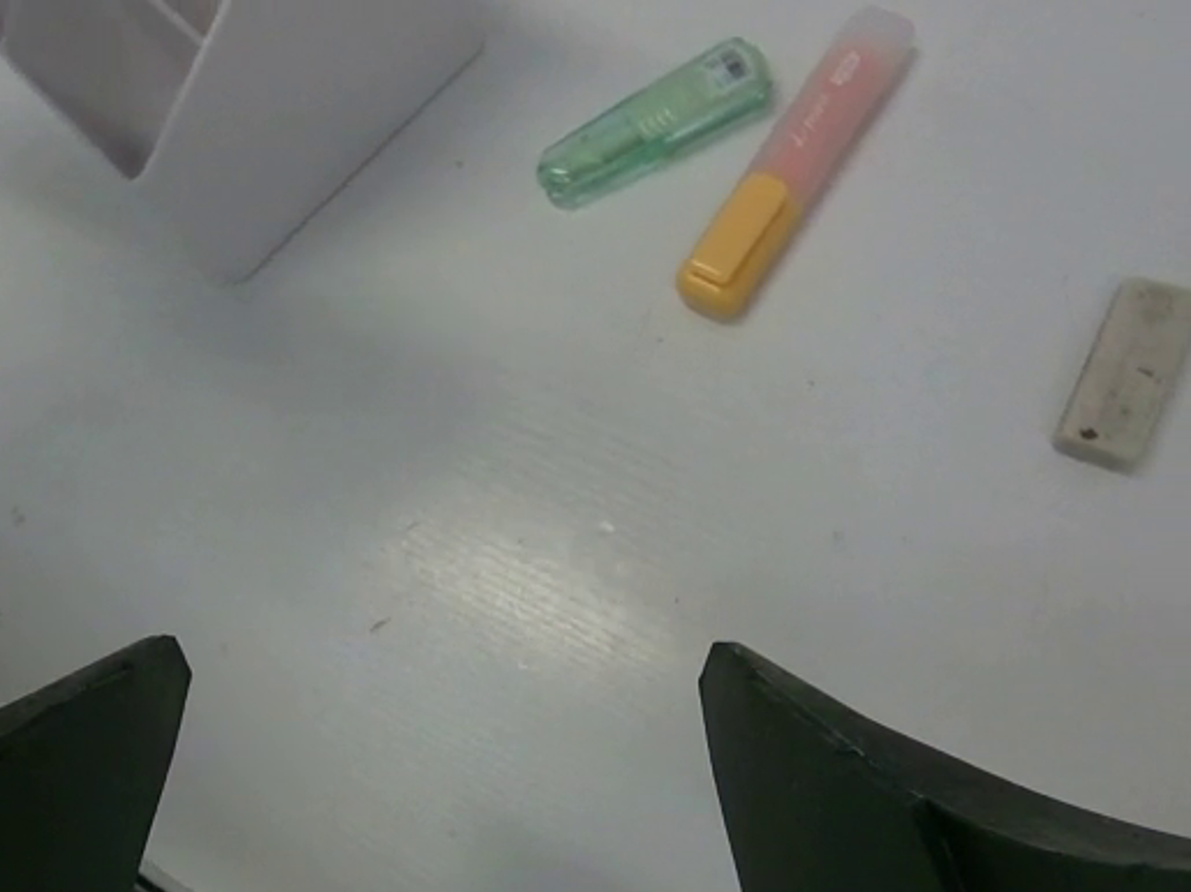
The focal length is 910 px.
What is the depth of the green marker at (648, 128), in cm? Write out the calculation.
Real span ≈ 8.6 cm
Edges: (542, 185), (766, 66)
Span in the image = √((766 − 542)² + (185 − 66)²) = 254 px
Depth = focal length × real span / span in the image = 910 × 8.6 / 254 = 30.8 cm
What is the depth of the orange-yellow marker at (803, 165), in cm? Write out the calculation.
Real span ≈ 2.4 cm
Edges: (767, 142), (827, 181)
Span in the image = √((827 − 767)² + (181 − 142)²) = 72 px
Depth = focal length × real span / span in the image = 910 × 2.4 / 72 = 30.3 cm
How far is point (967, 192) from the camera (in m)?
0.291
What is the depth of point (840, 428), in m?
0.284
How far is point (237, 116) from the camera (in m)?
0.297
